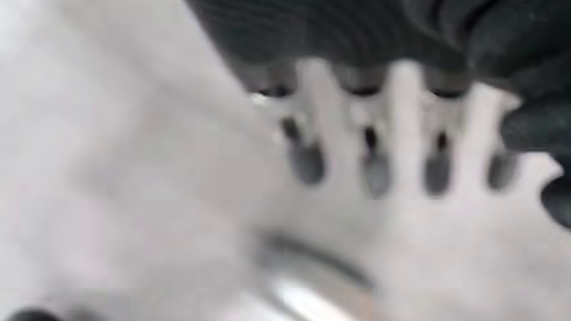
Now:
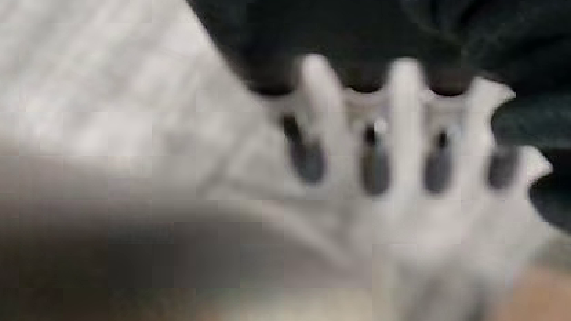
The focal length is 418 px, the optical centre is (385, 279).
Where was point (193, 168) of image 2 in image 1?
[323, 264]
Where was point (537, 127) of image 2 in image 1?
on the gripper
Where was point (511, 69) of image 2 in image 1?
on the gripper
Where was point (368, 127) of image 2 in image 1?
on the gripper
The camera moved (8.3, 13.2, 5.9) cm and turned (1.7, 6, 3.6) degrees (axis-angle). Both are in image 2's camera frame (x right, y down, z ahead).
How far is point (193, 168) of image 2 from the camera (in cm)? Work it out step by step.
Same point in image 1: (323, 264)
Lens distortion: small
Without the rotation = (323, 264) rotated by (-1.7, -6, -3.6) degrees = (277, 282)
Parallax in y = 282 - 168 = 114 px
Pixels from centre = 282 - 279 = 3 px
Depth = (focal length × move down - pixels from centre × move ahead) / parallax = (418 × 13.2 - 3 × 5.9) / 114 = (5517.6 - 17.7) / 114 = 5499.9 / 114 = 48.2 cm
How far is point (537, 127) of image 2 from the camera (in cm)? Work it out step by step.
Same point in image 1: it moves with the camera, so can't triangulate
Depth ≈ 7.1 cm
